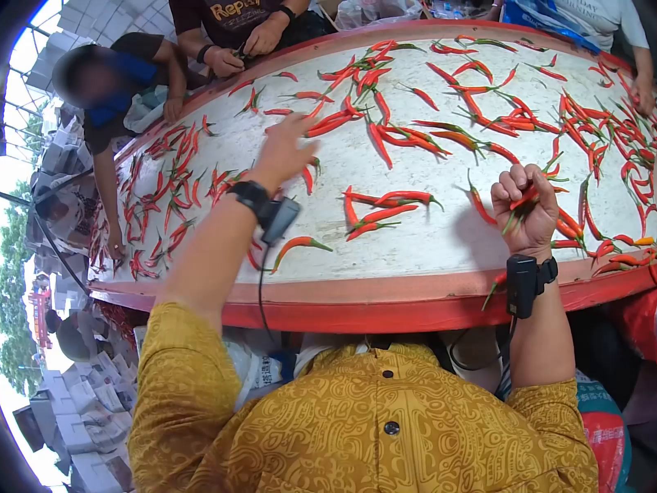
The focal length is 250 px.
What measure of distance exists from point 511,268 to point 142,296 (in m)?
0.797

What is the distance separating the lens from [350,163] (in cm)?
41.2

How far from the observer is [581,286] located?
0.233 metres

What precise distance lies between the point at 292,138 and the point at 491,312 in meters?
0.383

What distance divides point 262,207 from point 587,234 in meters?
0.519

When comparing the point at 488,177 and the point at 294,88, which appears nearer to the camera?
the point at 488,177

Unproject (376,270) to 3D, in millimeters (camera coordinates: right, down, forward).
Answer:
(70, 35, 367)

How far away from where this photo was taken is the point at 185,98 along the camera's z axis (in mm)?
673

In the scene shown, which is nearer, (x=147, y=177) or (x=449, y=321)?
(x=449, y=321)

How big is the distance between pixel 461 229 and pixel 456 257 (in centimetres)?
4.2

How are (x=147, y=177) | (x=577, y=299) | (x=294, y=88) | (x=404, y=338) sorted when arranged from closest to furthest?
1. (x=577, y=299)
2. (x=404, y=338)
3. (x=294, y=88)
4. (x=147, y=177)

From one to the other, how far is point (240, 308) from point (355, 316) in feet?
0.668

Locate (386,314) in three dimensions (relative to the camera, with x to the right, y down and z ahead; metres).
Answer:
(0.080, 0.094, 0.334)

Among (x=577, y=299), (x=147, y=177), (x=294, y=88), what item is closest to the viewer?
(x=577, y=299)

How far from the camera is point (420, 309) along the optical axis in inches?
12.48

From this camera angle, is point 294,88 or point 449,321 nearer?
point 449,321

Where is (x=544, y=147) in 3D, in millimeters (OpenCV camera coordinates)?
(378, -179, 299)

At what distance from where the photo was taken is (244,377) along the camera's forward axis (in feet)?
1.685

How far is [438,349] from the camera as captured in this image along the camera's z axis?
1.253ft

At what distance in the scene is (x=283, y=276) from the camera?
0.411m

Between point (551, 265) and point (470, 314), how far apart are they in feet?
0.423

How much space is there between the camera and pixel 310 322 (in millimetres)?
367

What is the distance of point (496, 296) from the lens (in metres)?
0.287
